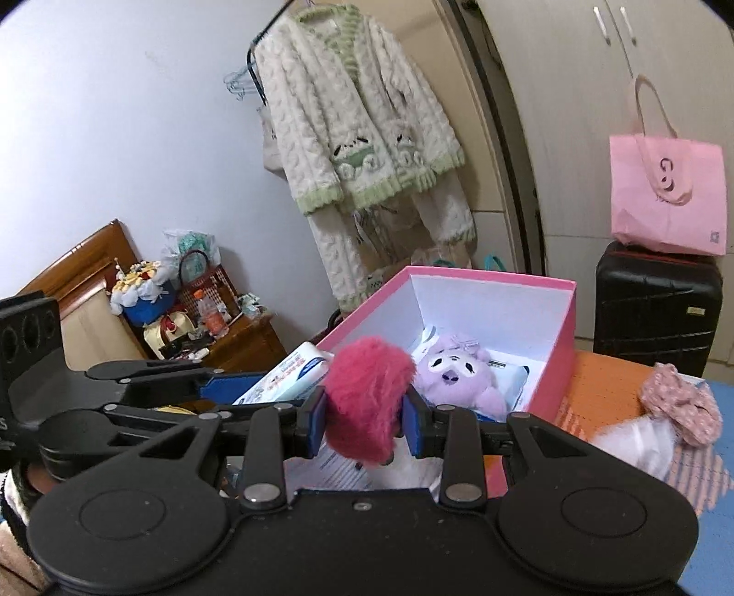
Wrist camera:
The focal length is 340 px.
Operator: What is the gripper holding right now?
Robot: It is holding a fuzzy, bright pink object between its jaws.
Operator: The purple plush toy near [454, 376] to the black suitcase near [655, 311], how far? Answer in a sentence.
Robot: The segment joining the purple plush toy near [454, 376] and the black suitcase near [655, 311] has a length of 25.7 inches.
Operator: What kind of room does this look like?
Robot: A bedroom
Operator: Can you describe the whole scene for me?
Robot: A black gripper is in front of an open pink box with a white interior, which holds a purple plush toy and some packets. Behind it, a fluffy white and green cardigan hangs near pale cabinets, and a pink bag sits on top of a black suitcase. On the left there is a wooden headboard and a small wooden stand crowded with bags and other items.
Operator: Ranking the black suitcase near [655, 311] and the point near [568, 320] by distance from the camera, which comes out farther? Answer in a sentence.
Robot: Given the black suitcase near [655, 311] and the point near [568, 320], the farther one from the lens is the black suitcase.
